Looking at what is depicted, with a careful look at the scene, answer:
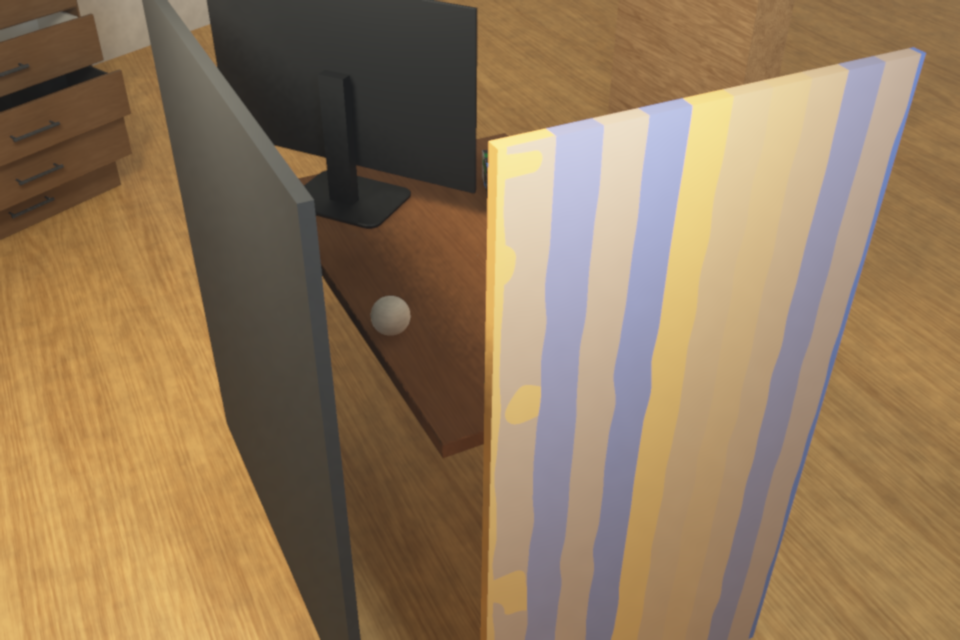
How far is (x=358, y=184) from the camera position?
2039 millimetres

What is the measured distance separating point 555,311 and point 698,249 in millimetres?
204

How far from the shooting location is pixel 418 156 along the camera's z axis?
1862 mm

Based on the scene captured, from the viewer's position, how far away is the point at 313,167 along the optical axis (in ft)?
11.26

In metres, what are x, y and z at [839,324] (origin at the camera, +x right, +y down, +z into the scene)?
(0.531, 0.007, 1.430)

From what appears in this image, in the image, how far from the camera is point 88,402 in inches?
95.61

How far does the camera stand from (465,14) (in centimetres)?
165.3

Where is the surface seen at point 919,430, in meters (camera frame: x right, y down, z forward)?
(1.078, 0.271, 2.375)

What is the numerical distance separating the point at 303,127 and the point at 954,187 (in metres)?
2.45

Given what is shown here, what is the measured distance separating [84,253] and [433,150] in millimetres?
1604

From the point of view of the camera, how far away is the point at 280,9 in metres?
1.81

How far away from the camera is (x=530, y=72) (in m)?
4.13

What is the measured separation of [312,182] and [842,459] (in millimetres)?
1385

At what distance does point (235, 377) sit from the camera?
1.98 meters

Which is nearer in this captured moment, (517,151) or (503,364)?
(517,151)

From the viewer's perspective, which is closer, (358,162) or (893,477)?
(358,162)

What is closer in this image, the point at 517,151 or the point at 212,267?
the point at 517,151
